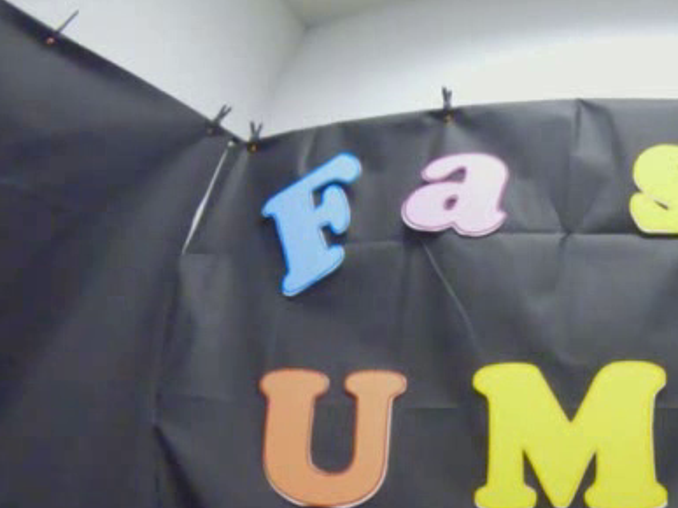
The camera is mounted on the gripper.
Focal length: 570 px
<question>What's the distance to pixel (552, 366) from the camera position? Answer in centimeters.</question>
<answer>The distance between the lens and pixel (552, 366) is 99.8 centimeters.</answer>
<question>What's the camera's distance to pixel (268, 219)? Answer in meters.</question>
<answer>From the lens, pixel (268, 219) is about 1.453 meters away.</answer>
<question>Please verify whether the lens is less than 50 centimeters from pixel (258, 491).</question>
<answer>No.</answer>
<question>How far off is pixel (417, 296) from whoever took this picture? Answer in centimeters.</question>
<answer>The range from the camera to pixel (417, 296) is 119.2 centimeters.</answer>
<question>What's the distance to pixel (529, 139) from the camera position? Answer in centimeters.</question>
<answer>In this image, the depth of pixel (529, 139) is roughly 139.1 centimeters.</answer>
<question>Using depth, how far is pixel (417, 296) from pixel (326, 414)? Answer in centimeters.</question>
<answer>Measured in 3D, the distance from pixel (417, 296) to pixel (326, 414) is 33.2 centimeters.</answer>
